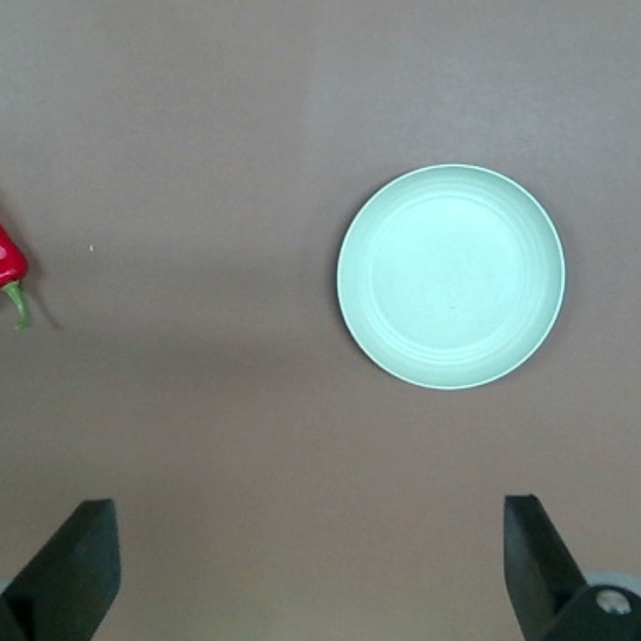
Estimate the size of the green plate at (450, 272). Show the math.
Physical size ≈ 22.2 cm
Edges: (338, 277), (563, 277)
Apparent size = 563 - 338 = 225 px
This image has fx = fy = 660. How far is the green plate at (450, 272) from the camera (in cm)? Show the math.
Distance = focal length * physical size / apparent size = 660 * 22.2 / 225 = 65.1 cm
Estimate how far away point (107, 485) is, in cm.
70.5
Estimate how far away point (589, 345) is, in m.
0.674
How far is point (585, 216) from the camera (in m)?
0.656
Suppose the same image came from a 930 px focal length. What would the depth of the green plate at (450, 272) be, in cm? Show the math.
Distance = focal length * physical size / apparent size = 930 * 22.2 / 225 = 91.8 cm
